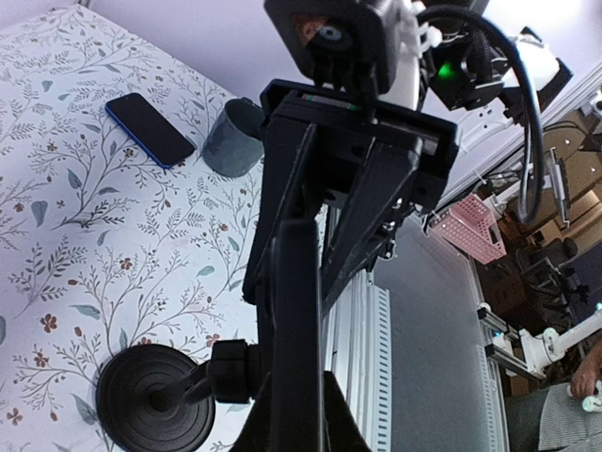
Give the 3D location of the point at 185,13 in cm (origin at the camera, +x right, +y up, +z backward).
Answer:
(-23.5, 43.5, -54.8)

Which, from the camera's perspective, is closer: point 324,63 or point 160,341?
point 324,63

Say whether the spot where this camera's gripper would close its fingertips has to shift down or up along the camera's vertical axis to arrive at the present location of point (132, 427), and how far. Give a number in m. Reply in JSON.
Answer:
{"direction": "down", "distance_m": 0.122}

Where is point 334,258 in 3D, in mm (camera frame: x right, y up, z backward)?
(14, -14, -121)

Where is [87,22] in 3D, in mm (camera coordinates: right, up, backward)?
(-430, 408, -472)

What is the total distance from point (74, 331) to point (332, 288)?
0.25 metres

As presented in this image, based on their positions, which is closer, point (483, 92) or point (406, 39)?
point (406, 39)

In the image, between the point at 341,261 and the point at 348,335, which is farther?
the point at 348,335

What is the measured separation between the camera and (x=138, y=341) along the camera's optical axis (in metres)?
0.27

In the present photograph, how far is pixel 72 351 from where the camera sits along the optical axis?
22.1 centimetres

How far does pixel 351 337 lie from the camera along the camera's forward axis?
0.43 metres

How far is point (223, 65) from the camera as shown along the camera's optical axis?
2.031ft

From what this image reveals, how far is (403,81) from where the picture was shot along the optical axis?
0.410ft

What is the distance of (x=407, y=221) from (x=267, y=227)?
2.276ft

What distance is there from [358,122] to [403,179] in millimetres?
33

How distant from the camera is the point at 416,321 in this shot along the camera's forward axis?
0.55 m

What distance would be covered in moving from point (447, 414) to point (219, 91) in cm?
74.8

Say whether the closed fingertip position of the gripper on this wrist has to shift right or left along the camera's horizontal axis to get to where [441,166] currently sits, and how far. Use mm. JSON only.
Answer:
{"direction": "right", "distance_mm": 68}

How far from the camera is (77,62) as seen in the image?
0.40 m

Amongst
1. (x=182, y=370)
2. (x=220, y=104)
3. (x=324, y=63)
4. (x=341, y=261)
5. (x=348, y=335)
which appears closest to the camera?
(x=324, y=63)

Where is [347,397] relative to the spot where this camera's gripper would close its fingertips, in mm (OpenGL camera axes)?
(63, -174, -274)

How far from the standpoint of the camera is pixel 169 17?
1.816ft

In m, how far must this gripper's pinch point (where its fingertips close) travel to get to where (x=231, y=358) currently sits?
0.03

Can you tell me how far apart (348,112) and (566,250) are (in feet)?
14.82

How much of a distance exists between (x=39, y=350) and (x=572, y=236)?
4.96m

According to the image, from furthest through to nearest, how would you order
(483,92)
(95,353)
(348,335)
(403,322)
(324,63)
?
(403,322)
(348,335)
(95,353)
(483,92)
(324,63)

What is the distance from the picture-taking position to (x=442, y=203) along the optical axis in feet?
2.56
